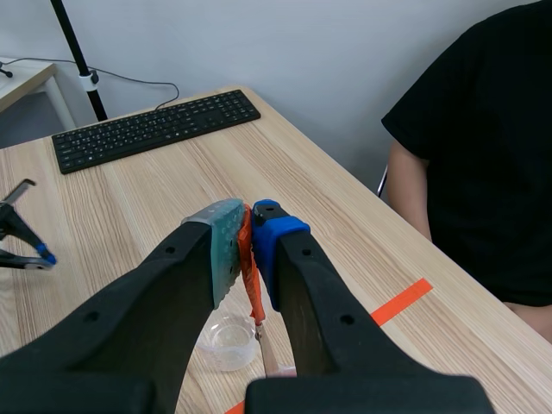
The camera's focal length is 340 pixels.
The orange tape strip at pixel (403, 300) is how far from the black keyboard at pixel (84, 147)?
0.642 m
